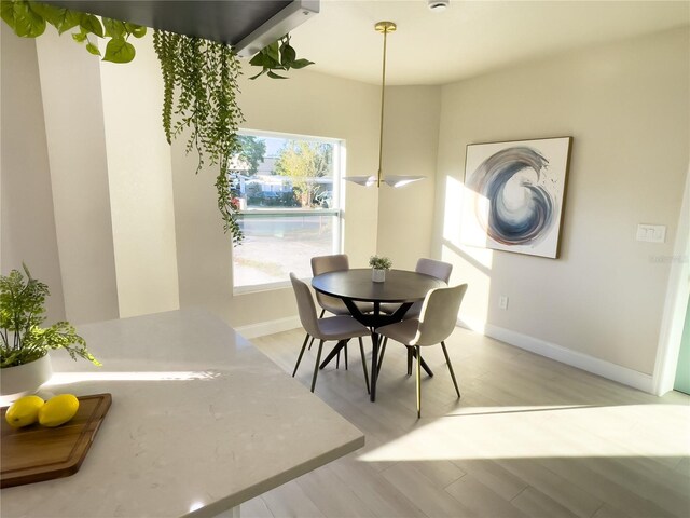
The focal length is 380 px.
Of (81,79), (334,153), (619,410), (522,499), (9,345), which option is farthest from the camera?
(334,153)

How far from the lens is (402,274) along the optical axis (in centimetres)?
329

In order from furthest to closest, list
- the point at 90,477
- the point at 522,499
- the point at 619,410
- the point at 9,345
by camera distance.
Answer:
1. the point at 619,410
2. the point at 522,499
3. the point at 9,345
4. the point at 90,477

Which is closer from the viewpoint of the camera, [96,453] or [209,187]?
[96,453]

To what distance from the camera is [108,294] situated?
2.41 metres

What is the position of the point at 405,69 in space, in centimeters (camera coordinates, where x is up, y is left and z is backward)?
(179, -58, -356)

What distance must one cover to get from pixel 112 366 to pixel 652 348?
3490 millimetres

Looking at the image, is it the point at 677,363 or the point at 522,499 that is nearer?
the point at 522,499

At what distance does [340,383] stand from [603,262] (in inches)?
91.6

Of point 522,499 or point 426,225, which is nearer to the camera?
point 522,499

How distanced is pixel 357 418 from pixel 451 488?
0.74 meters

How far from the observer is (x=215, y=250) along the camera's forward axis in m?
3.42

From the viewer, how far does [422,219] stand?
14.4 feet

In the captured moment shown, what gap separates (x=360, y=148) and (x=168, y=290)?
2457mm

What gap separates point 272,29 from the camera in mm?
746

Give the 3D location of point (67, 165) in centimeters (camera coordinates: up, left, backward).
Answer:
(56, 167, -225)

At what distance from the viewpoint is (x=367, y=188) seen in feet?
13.9

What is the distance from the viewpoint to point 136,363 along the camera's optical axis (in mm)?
1256

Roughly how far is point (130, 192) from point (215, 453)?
2.22 metres

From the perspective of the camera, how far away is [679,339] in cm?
282

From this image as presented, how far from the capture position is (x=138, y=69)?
96.5 inches

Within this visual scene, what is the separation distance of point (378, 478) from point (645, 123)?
9.98ft

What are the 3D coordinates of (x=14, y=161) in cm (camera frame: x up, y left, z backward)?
(55, 186, -211)
